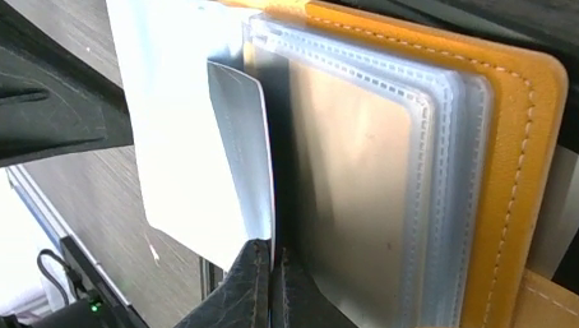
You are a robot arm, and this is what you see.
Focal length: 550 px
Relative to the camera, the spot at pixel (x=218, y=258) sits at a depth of 18.8 cm.
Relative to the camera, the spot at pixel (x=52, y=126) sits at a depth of 20.5 cm.
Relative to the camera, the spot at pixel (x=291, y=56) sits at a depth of 12.2 cm.
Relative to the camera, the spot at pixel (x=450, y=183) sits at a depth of 9.7 cm.
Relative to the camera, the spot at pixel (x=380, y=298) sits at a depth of 12.1 cm.
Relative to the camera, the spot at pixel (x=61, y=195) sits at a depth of 49.8 cm.
